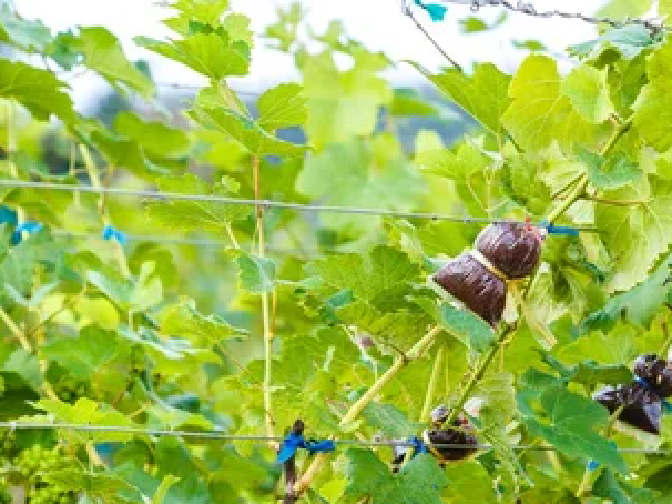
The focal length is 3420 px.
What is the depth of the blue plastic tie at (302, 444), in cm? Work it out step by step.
Opposite edges: (276, 456), (334, 442)
Physical size ≈ 3.8 cm
Size in the image = sqrt((334 - 276)^2 + (456 - 442)^2) = 60 px
Depth = focal length * physical size / size in the image = 3420 * 3.8 / 60 = 216.6 cm
